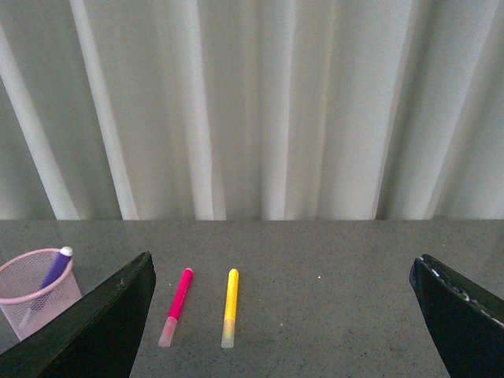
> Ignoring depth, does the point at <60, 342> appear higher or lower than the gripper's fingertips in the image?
Lower.
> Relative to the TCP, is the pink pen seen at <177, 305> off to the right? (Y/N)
N.
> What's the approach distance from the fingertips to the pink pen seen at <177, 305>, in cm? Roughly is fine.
Roughly 23 centimeters.
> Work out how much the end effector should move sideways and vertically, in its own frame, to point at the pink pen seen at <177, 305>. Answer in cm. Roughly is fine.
11 centimeters left and 29 centimeters down.
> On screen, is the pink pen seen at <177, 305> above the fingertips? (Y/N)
N.
